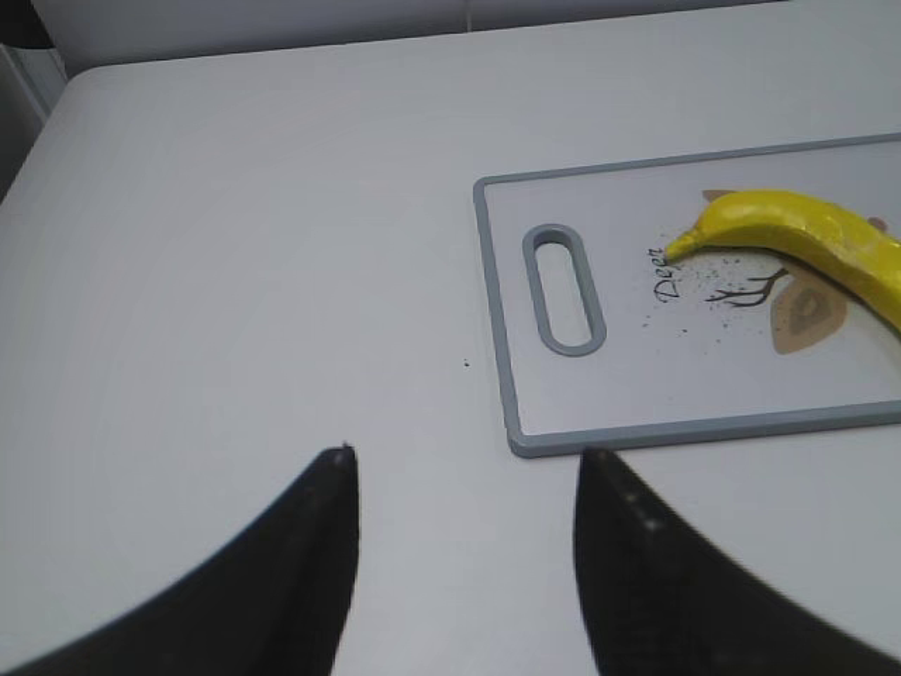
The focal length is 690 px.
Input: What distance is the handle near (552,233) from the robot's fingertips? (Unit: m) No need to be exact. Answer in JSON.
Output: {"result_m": 0.36}
